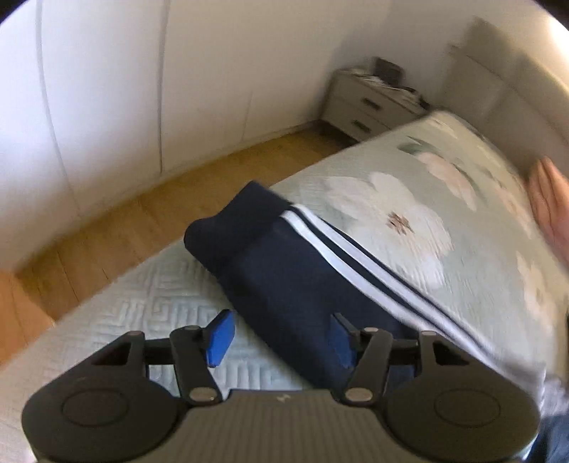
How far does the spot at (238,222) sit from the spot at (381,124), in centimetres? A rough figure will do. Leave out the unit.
130
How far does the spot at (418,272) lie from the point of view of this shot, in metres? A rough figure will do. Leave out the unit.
0.27
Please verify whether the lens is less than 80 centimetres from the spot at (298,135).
no
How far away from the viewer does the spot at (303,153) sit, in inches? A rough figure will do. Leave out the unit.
51
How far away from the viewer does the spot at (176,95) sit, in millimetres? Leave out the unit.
690
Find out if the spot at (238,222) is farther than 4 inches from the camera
yes
